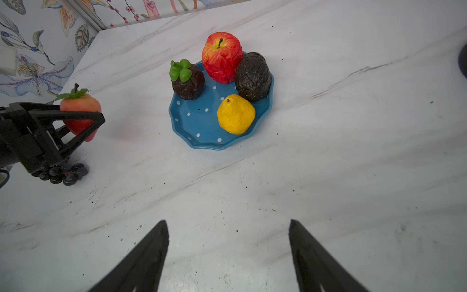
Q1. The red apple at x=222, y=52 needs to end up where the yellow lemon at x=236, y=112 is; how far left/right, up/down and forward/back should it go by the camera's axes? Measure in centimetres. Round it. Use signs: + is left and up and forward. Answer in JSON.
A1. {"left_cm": -2, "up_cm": -9, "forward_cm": -3}

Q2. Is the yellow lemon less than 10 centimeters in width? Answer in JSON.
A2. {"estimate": true}

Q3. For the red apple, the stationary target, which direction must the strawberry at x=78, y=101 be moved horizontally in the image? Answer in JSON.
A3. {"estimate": "right"}

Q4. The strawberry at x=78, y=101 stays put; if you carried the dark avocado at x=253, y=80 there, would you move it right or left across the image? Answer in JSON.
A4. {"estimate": "left"}

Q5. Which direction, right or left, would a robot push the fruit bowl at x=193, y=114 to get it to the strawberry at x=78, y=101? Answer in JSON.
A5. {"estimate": "left"}

